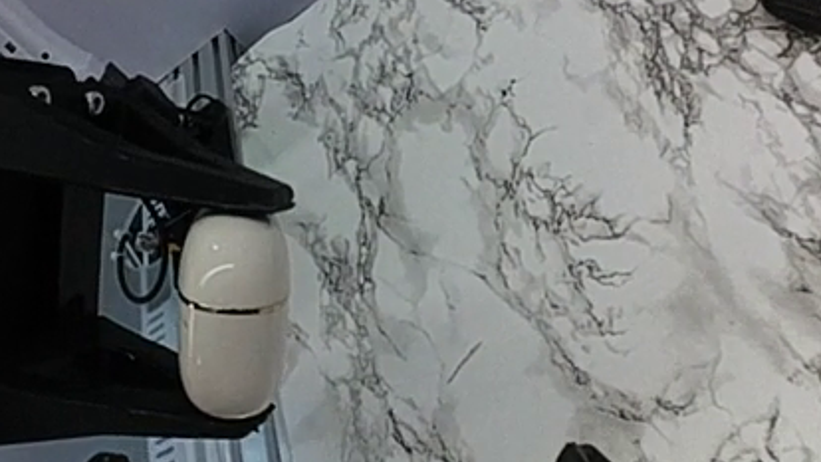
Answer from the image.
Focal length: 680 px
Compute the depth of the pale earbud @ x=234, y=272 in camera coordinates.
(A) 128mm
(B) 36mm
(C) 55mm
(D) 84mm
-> A
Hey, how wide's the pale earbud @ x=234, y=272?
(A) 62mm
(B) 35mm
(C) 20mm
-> C
